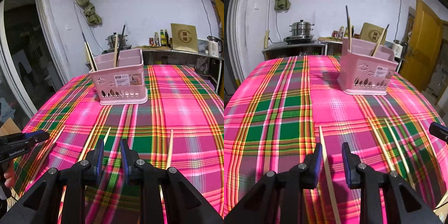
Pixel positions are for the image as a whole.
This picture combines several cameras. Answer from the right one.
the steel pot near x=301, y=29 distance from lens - 35.5 in.
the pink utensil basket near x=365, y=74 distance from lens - 9.6 in.
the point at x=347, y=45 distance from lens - 8.7 in.
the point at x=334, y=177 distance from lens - 5.0 in.
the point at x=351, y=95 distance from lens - 10.6 in.
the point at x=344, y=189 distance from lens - 4.6 in.
